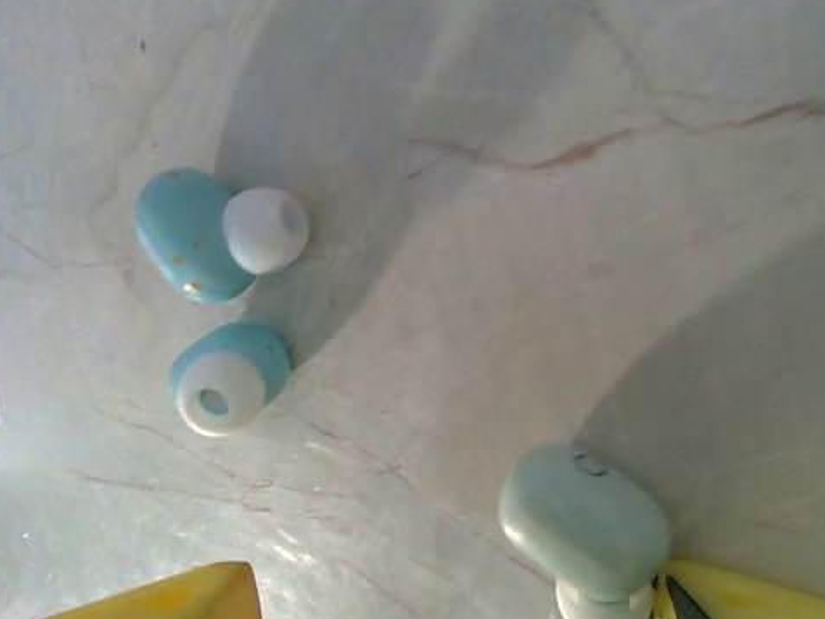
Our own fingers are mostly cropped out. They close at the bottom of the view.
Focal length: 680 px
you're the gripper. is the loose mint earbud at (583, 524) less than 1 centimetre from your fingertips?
no

